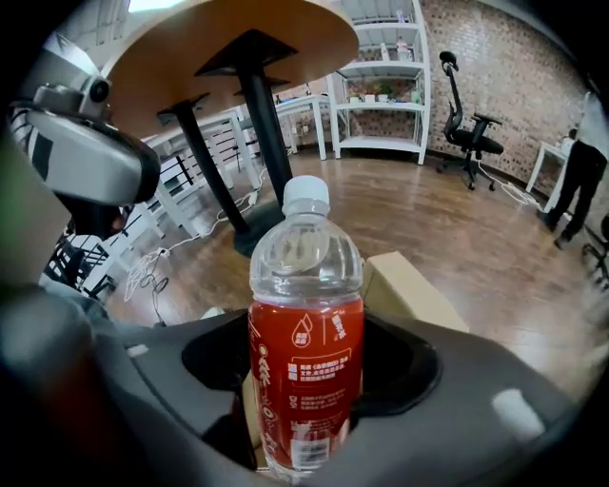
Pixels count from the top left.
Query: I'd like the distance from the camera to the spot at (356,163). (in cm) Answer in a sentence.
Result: The spot at (356,163) has a depth from the camera of 135.2 centimeters.
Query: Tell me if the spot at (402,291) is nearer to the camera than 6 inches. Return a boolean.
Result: false
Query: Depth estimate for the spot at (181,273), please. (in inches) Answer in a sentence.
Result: In this image, the depth of the spot at (181,273) is roughly 26.4 inches.
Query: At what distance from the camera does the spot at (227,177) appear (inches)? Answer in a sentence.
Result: From the lens, the spot at (227,177) is about 56.8 inches away.
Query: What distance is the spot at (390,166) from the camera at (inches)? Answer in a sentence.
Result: In camera coordinates, the spot at (390,166) has a depth of 46.7 inches.
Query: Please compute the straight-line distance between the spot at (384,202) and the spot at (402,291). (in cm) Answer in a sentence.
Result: The spot at (384,202) and the spot at (402,291) sit about 70.4 centimeters from each other.
